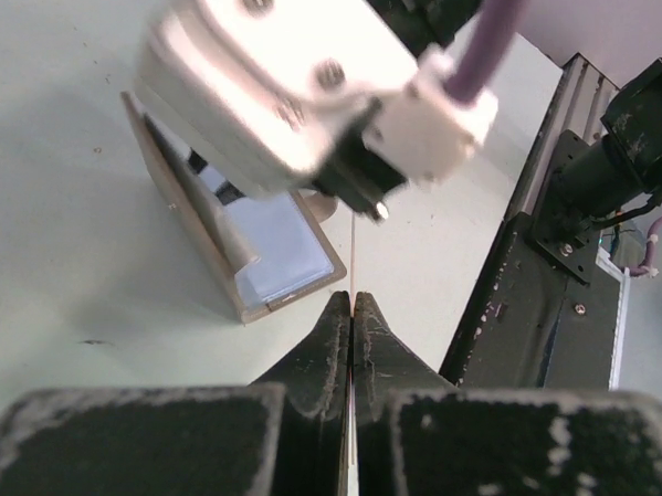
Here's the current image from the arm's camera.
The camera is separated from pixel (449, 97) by 4.3 in.
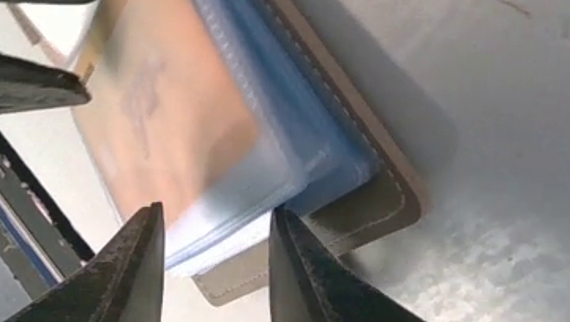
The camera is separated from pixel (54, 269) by 13.8 in.
